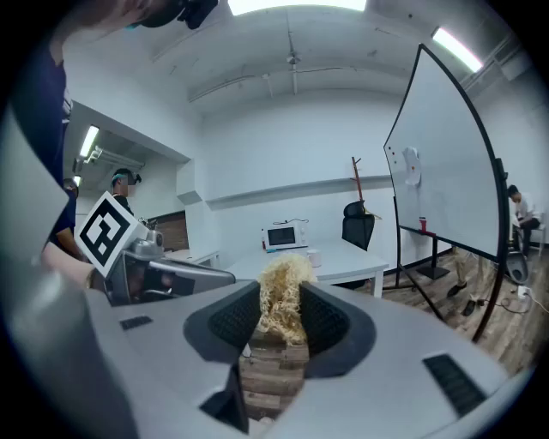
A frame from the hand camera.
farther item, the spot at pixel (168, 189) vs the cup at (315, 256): The spot at pixel (168, 189)
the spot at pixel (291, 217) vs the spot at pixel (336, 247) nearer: The spot at pixel (336, 247)
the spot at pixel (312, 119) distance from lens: 5 feet
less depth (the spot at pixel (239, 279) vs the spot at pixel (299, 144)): The spot at pixel (239, 279)
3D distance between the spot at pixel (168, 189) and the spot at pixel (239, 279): 8 feet
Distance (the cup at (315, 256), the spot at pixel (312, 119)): 6 feet
